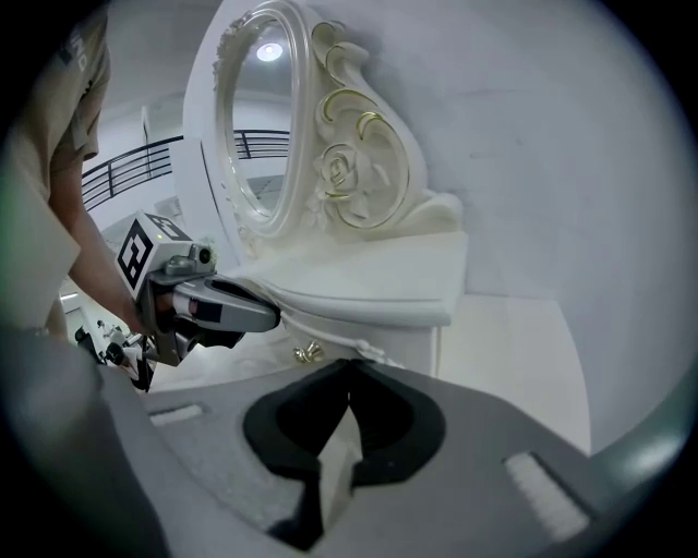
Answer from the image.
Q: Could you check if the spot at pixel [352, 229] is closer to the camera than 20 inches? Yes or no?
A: yes
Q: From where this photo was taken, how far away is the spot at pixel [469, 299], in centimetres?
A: 18.5 centimetres
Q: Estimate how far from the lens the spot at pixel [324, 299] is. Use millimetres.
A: 94 millimetres
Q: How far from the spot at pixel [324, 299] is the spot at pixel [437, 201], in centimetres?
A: 14.3 centimetres
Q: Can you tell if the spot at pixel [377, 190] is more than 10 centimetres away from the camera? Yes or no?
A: yes
